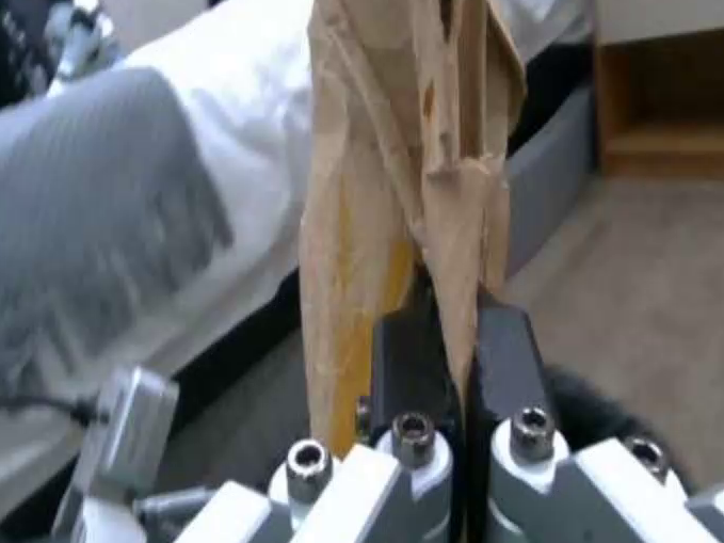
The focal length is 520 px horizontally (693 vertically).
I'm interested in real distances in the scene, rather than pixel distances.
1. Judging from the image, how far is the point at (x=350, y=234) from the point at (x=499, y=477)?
I get 8.2 cm.
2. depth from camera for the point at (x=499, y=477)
9.0 cm or so.
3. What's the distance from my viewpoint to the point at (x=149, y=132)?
Roughly 65.5 cm.
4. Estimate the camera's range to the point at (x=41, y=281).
Maybe 57.5 cm.
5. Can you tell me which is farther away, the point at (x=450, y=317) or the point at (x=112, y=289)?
The point at (x=112, y=289) is the more distant one.
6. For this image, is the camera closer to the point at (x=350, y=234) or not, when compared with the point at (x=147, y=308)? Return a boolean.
true
